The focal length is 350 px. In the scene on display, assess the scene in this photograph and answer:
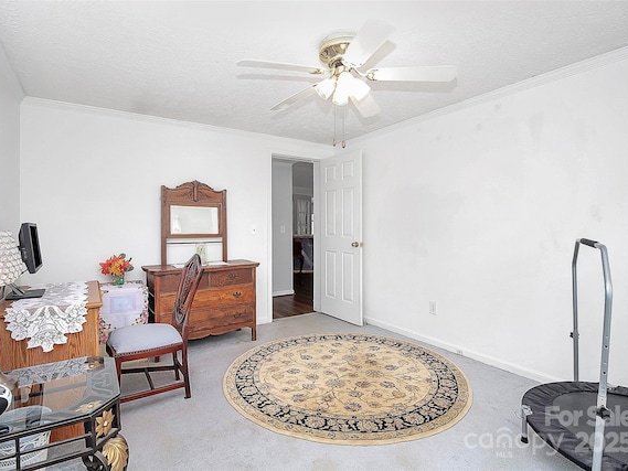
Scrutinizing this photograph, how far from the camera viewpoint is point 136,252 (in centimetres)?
354

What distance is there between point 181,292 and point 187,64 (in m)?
1.70

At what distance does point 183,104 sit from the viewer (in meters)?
3.20

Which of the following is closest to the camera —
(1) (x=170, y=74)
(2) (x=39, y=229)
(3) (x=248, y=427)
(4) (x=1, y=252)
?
(4) (x=1, y=252)

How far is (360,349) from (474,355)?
41.0 inches

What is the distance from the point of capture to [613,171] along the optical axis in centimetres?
241

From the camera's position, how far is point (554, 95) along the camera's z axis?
2670 millimetres

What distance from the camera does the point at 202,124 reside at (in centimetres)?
385

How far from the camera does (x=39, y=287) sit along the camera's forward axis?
2470 millimetres

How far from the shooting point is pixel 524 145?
2.84 meters

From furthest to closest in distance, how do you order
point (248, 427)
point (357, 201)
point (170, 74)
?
point (357, 201), point (170, 74), point (248, 427)

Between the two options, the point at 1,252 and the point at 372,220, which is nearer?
the point at 1,252

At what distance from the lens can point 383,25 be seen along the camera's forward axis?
1.49m

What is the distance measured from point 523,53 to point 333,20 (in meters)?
1.36

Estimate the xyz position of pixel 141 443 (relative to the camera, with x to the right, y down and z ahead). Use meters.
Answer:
(-0.99, 1.20, 1.96)

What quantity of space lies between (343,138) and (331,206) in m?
0.91

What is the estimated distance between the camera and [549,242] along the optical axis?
8.94ft

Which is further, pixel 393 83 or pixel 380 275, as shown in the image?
pixel 380 275

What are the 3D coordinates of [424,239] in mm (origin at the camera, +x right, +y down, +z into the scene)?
(1168, 47, 3695)

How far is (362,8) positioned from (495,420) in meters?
2.56

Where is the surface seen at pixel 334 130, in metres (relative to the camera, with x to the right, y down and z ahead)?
(0.25, -1.25, 4.13)

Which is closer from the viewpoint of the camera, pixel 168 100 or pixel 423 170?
pixel 168 100

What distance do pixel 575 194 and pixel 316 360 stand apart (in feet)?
8.05
